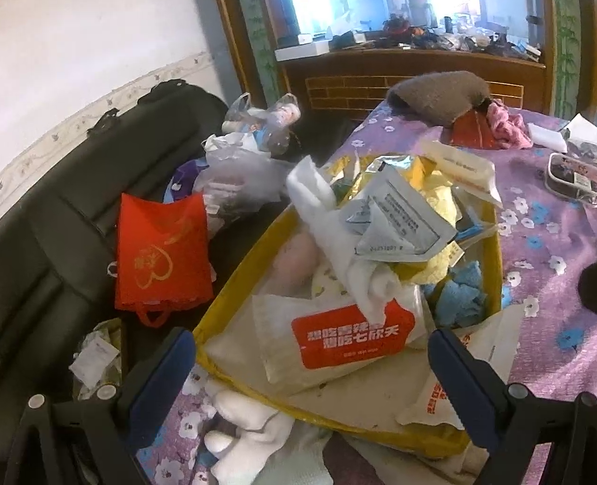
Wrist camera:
please estimate depth for pixel (402, 349)
Measure in mm. 173 millimeters
please estimate depth for pixel (445, 146)
Measure in mm. 208 millimeters
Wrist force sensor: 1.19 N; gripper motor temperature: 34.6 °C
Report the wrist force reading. 1.19 N
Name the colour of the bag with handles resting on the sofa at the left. Red-orange
Depth of the yellow tray @ (495, 254) from the viewer, in mm? 186 millimeters
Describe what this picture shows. A shallow container with a yellow rim, filled with packets and cloth-like items, sits on a purple floral cover beside a black sofa, with dark gripper parts at the lower edges.
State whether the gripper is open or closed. The gripper is open.
Who's closer to the camera, pixel (142, 122) or pixel (454, 441)? pixel (454, 441)
